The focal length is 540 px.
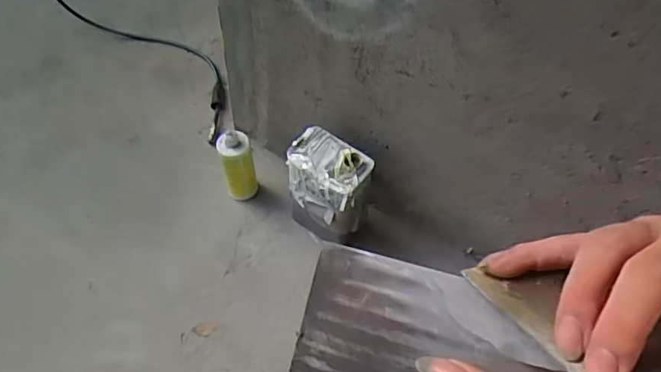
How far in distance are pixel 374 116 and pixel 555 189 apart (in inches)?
15.88

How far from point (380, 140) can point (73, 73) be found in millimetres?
939

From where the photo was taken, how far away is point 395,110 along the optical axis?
117.1 centimetres

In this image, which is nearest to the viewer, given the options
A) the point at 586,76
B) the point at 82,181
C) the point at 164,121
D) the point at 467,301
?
the point at 467,301

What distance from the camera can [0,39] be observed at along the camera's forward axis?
58.17 inches

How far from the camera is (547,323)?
240 mm

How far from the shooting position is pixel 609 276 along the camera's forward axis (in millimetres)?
225

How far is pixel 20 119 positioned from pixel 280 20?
88.3cm

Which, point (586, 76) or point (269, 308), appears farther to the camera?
point (269, 308)

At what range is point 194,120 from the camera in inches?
61.46

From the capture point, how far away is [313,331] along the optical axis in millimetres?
301

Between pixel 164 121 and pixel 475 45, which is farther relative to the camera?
pixel 164 121

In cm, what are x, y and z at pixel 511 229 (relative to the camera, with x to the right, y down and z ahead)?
(40.3, 9.8, 121.3)

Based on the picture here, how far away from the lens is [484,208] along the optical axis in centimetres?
123.7

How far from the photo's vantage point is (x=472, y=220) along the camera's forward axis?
1284mm

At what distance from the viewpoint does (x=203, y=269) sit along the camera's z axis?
1.349 meters

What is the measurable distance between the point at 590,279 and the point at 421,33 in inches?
32.35

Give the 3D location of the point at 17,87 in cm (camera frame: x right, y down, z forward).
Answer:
(-87.4, -27.5, 151.6)

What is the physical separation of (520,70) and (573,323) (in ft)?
2.625

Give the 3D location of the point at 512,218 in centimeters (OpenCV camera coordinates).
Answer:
(40.0, 7.1, 119.3)

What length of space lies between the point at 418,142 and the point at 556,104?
1.088 feet

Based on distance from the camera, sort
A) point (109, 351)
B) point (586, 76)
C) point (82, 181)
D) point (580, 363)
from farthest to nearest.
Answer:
point (82, 181)
point (109, 351)
point (586, 76)
point (580, 363)

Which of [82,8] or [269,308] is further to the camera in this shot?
[82,8]
